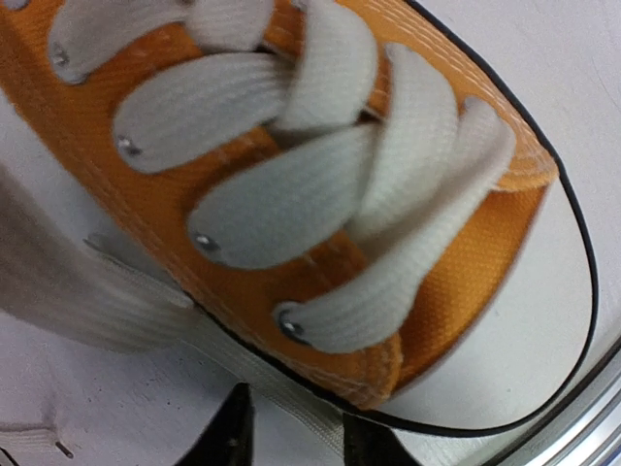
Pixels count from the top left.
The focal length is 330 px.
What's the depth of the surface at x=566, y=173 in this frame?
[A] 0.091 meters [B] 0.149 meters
A
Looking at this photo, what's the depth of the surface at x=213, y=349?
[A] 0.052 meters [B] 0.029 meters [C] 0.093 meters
C
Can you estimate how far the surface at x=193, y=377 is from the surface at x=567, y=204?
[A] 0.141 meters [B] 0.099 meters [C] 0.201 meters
A
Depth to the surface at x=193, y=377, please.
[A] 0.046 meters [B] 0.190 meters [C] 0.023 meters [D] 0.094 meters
D
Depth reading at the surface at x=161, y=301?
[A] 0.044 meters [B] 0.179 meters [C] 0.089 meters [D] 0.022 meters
C
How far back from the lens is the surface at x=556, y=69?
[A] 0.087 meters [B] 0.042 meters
A
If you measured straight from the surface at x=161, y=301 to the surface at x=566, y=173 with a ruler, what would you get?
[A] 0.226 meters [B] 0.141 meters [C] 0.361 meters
B
